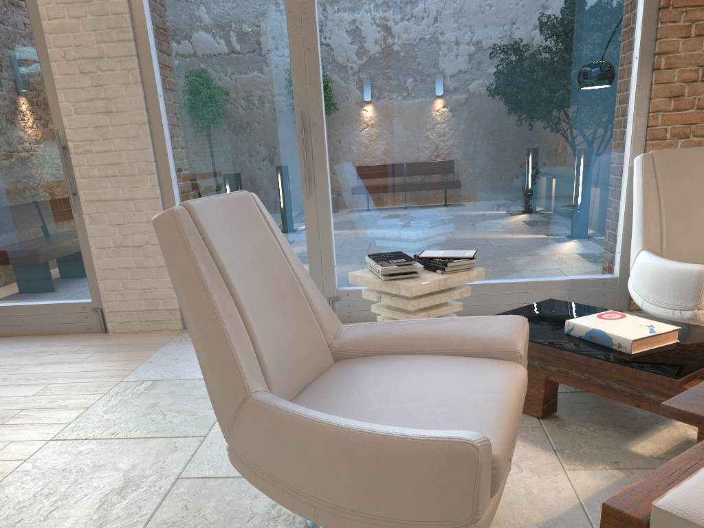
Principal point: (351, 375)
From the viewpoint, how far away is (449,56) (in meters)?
3.53

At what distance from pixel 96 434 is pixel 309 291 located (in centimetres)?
128

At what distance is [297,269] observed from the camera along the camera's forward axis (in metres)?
1.99

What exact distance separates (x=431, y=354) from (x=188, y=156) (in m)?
2.61

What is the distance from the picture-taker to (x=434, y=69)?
356cm

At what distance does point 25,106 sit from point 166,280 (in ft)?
4.47

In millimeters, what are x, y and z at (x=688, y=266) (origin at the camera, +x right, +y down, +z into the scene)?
(1479, -480, 2634)

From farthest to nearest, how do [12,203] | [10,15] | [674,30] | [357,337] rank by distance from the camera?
[12,203] → [10,15] → [674,30] → [357,337]

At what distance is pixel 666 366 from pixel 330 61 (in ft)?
8.83

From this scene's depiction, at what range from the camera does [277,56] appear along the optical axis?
3.59m

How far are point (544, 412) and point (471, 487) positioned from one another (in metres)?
1.35

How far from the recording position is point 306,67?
355 cm

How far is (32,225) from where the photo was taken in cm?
408

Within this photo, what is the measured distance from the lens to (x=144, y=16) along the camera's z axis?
3.52 m

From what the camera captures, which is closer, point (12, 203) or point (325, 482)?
point (325, 482)

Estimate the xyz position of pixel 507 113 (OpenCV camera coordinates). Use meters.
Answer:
(0.93, -1.58, 3.61)

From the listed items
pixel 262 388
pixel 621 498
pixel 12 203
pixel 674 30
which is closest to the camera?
pixel 621 498

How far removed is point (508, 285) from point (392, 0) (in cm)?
182

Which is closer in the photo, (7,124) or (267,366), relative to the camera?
(267,366)

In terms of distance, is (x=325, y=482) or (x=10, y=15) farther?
(x=10, y=15)

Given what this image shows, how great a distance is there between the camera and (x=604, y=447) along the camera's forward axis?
7.31ft

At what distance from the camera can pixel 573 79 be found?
3.52 meters

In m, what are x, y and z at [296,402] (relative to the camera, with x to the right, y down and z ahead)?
(-0.16, 0.08, 1.77)
